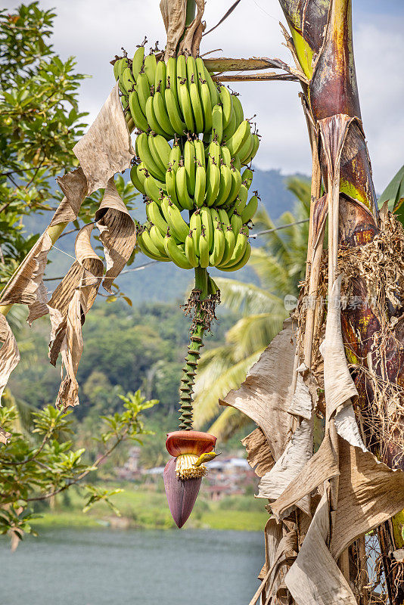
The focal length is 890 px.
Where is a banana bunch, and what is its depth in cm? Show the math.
Position in the image: (189, 162)
Edges: (142, 46), (215, 265)
Apparent size = sqrt((215 - 142)^2 + (265 - 46)^2) = 231 px
True size: about 58.8 cm
Distance from the camera = focal length * true size / apparent size = 890 * 58.8 / 231 = 226.5 cm
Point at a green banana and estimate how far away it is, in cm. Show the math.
Position in the image: (194, 94)
Edges: (189, 56), (200, 131)
Apparent size = sqrt((200 - 189)^2 + (131 - 56)^2) = 76 px
True size: about 19.4 cm
Distance from the camera = focal length * true size / apparent size = 890 * 19.4 / 76 = 227.2 cm
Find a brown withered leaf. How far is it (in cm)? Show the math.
Position in the image: (74, 312)
Edges: (59, 406), (88, 224)
Apparent size = sqrt((88 - 59)^2 + (406 - 224)^2) = 184 px
True size: about 46.0 cm
Distance from the camera = focal length * true size / apparent size = 890 * 46.0 / 184 = 222.5 cm
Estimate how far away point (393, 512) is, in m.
2.131
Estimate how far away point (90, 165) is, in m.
2.245
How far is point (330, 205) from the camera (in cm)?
219.6
